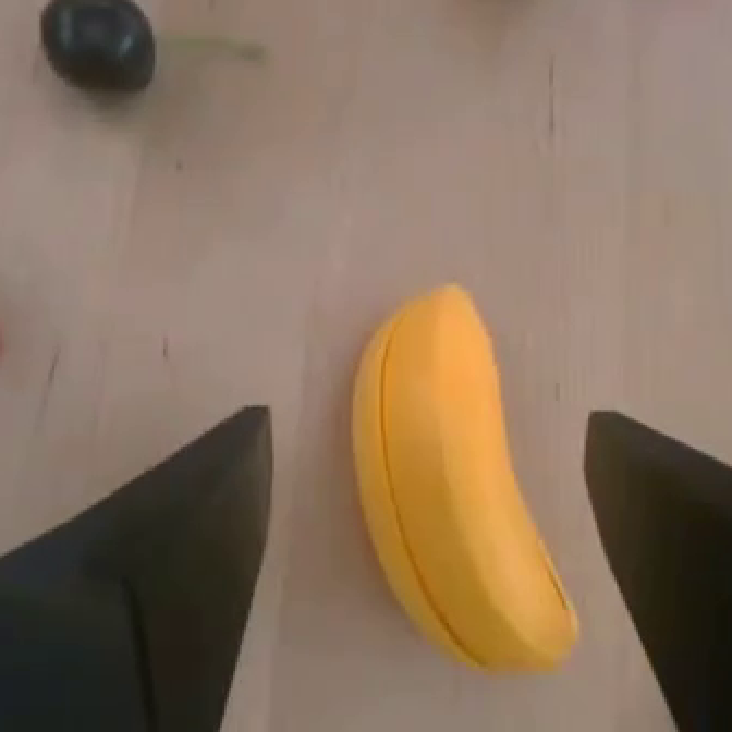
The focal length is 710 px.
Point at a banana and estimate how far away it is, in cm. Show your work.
Pixel: (454, 482)
Edge pixels: (392, 315), (500, 670)
Apparent size = sqrt((500 - 392)^2 + (670 - 315)^2) = 371 px
True size: about 8.5 cm
Distance = focal length * true size / apparent size = 710 * 8.5 / 371 = 16.3 cm
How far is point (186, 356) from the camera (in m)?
0.17
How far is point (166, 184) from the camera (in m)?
0.18
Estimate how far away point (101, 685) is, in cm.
5.1
